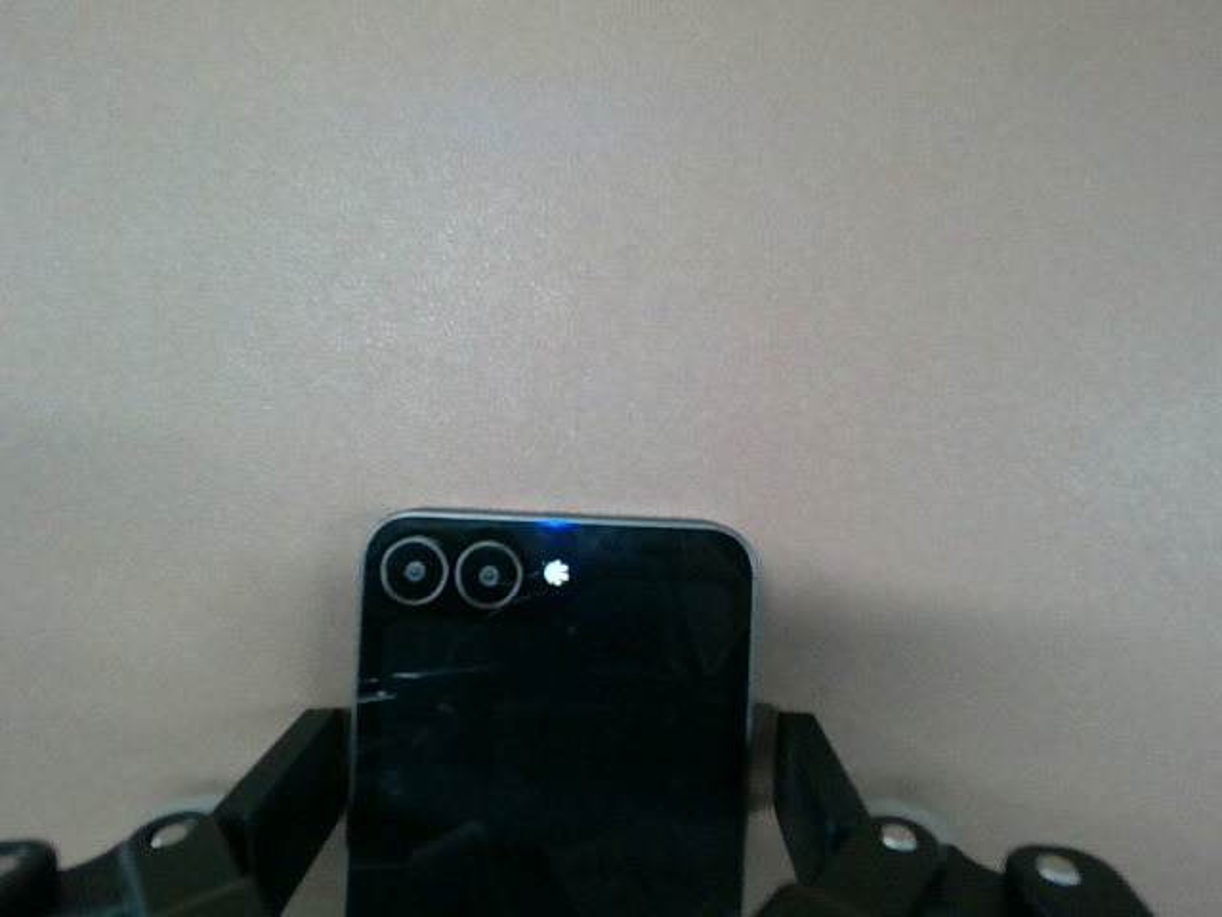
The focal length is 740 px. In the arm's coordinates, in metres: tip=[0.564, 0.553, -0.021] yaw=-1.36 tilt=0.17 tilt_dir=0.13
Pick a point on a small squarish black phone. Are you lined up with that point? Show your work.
Small squarish black phone: at (552, 648)
Where the gripper would land: (567, 730)
Gap right in the image ≈ -0.001 m
Gap up in the image ≈ 0.024 m
Image right, in the arm's axes = (cos(yaw), sin(yaw)) = (cos(-1.36), sin(-1.36)) = (0.209, -0.978)
Image up, in the arm's axes = (-sin(yaw), cos(yaw)) = (0.978, 0.209)
Move = gap right × image right + gap up × image up = -0.001 × (0.209, -0.978) + 0.024 × (0.978, 0.209) = (0.023, 0.006) m
Target = tip + move = (0.564, 0.553) + (0.023, 0.006) = (0.587, 0.559) m
Length of the move = √(0.023² + 0.006²) = 0.024 m
Lined up (within 0.02 m)? 0.024 ≥ 0.02, so no
